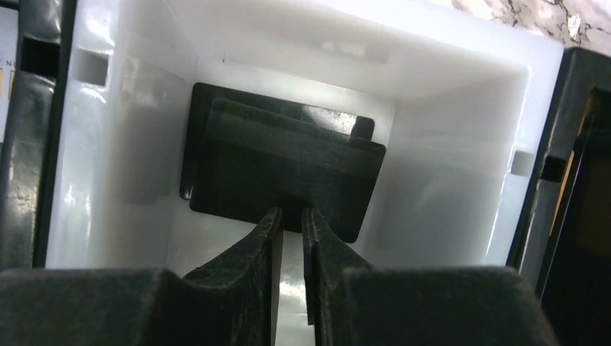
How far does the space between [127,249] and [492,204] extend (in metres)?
0.110

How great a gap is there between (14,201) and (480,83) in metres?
0.128

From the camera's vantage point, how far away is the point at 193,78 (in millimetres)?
136

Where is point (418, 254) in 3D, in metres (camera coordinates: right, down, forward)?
(0.043, 0.031, 0.121)

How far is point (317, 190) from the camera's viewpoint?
5.96 inches

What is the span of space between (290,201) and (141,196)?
0.069 m

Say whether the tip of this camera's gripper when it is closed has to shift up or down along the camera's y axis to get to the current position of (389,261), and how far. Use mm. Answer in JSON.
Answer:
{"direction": "down", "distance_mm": 21}

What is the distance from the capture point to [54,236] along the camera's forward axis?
6.9 centimetres

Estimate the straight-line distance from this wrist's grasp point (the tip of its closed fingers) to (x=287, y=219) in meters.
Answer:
0.006

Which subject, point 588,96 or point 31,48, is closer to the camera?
point 31,48

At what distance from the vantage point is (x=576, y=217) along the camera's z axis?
0.177m

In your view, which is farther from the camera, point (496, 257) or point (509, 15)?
point (509, 15)

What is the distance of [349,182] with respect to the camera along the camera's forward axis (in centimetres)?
15.2

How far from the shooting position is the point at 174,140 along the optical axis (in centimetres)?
12.5

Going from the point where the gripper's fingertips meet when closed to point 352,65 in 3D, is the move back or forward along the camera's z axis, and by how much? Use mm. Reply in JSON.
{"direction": "back", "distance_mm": 31}

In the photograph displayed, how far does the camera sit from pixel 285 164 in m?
0.147

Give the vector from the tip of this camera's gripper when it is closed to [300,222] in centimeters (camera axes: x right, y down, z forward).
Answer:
(0.3, 0.5, 0.5)

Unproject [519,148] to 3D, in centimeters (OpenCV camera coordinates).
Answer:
(6.1, -0.8, 8.9)

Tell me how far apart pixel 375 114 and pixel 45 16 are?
0.125 m

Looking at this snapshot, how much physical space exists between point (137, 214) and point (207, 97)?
64mm

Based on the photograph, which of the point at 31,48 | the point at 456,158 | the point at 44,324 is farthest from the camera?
the point at 456,158

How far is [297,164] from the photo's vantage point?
14.8 cm

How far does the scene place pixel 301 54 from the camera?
11.8 cm

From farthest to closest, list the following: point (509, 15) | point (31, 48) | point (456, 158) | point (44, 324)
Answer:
1. point (509, 15)
2. point (456, 158)
3. point (31, 48)
4. point (44, 324)

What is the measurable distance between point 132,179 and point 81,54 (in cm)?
3.5

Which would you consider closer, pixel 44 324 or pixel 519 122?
pixel 44 324

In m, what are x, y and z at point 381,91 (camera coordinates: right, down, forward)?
(0.034, -0.038, 0.143)
